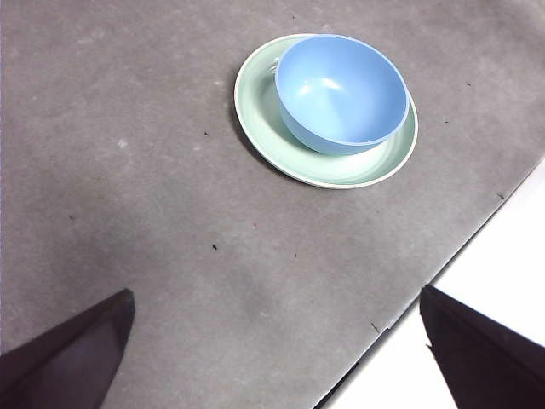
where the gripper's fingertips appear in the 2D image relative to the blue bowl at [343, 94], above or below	below
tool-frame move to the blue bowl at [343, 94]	right by 2.8 in / up by 1.4 in / forward by 13.7 in
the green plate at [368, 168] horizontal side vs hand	right
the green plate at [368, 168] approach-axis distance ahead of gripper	11.3 in
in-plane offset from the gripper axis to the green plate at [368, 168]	right by 3.6 in / down by 1.4 in
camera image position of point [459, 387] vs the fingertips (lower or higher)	lower
